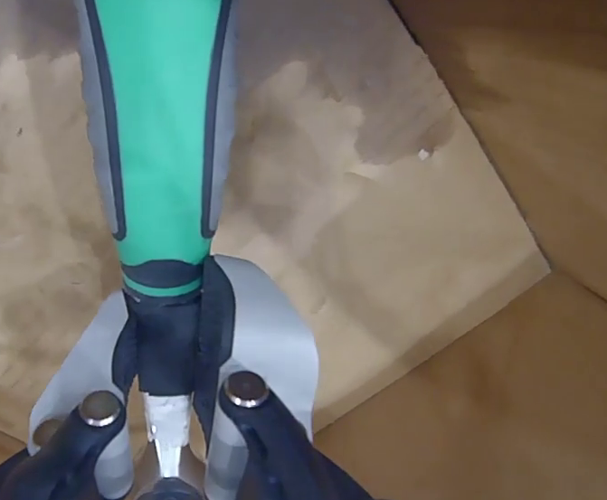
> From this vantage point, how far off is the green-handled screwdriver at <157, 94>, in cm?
7.6
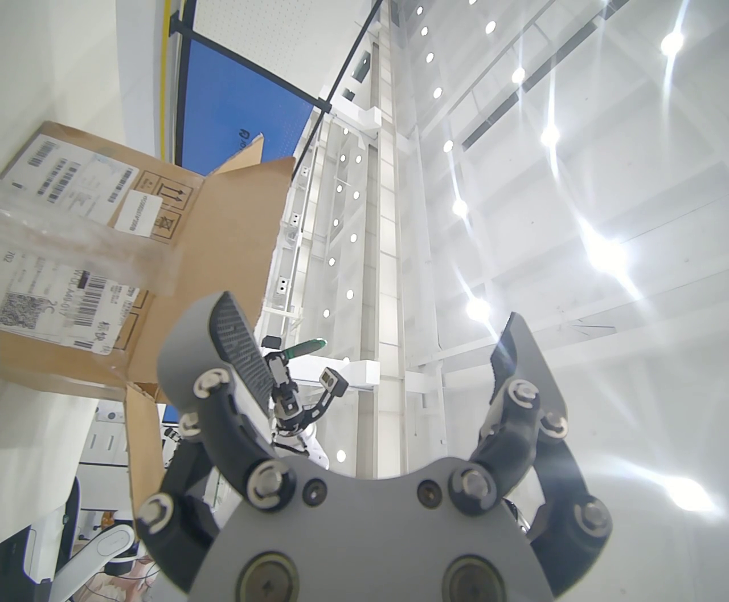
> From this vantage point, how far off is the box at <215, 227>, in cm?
25.6
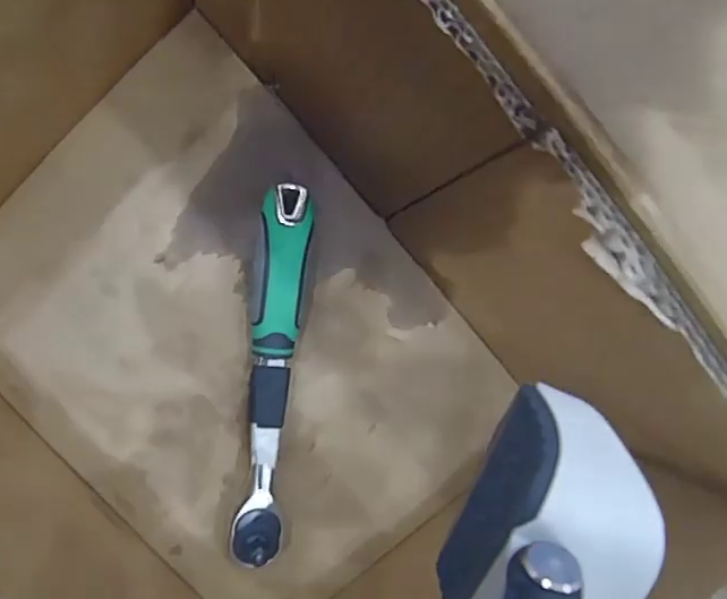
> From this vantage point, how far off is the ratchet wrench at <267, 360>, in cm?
27.6
